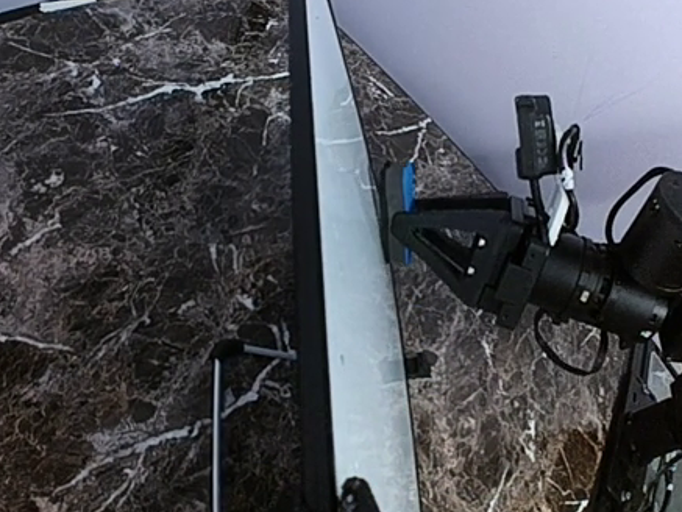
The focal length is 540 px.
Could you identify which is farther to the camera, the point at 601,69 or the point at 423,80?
the point at 423,80

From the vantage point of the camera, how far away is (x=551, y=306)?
34.7 cm

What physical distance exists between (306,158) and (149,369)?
0.237 m

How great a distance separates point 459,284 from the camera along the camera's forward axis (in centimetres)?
35.5

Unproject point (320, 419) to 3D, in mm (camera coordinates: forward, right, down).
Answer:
(98, -4, 31)

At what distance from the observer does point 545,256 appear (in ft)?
1.033

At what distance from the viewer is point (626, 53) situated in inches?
21.76

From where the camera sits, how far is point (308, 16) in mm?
163

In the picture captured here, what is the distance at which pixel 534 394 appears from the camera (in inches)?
19.77

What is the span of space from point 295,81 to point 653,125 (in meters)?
0.599

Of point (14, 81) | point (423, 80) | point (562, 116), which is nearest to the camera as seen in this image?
point (14, 81)

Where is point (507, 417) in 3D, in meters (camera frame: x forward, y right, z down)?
(0.466, 0.155, 0.150)

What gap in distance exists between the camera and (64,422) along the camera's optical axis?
0.885 feet

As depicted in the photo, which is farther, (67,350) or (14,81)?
(14,81)

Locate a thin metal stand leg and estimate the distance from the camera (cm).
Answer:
(216,451), 30.8 cm

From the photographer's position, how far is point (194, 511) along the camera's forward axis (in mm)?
286

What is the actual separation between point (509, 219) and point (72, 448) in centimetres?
29.8

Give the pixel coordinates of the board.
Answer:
(336, 311)

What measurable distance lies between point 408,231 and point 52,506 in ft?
0.924
